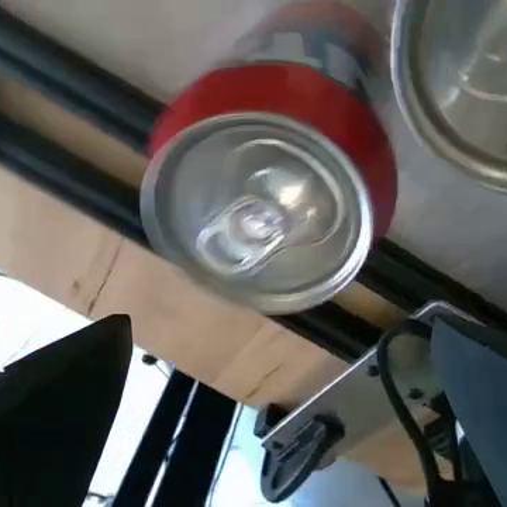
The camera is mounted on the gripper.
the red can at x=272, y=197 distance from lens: 10.9 cm
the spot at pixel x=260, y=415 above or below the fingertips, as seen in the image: Below
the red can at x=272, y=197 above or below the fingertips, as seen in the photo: Above
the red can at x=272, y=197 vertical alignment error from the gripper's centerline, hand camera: Up by 3.1 cm
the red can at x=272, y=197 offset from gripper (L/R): Left by 0.4 cm
